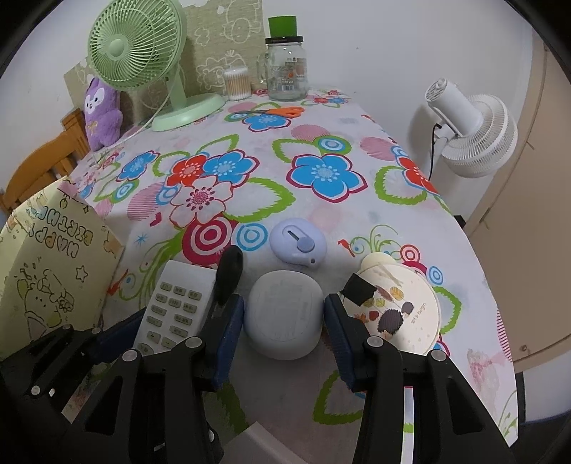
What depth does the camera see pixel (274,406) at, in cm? Estimated at 10 cm.
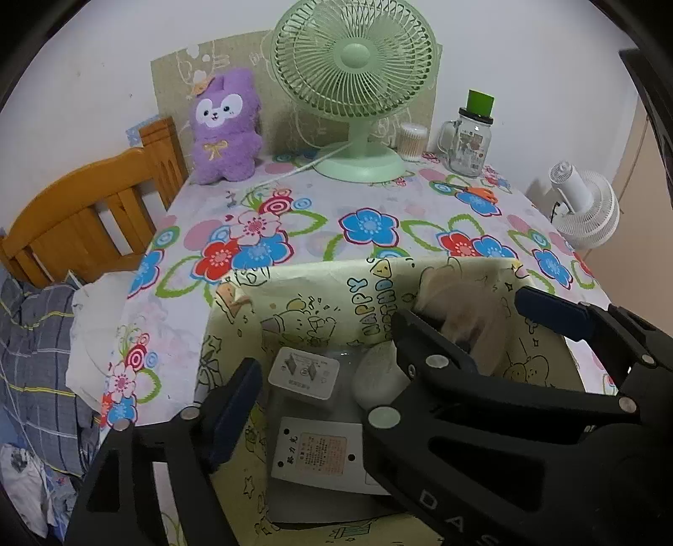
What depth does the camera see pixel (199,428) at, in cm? Estimated at 7 cm.
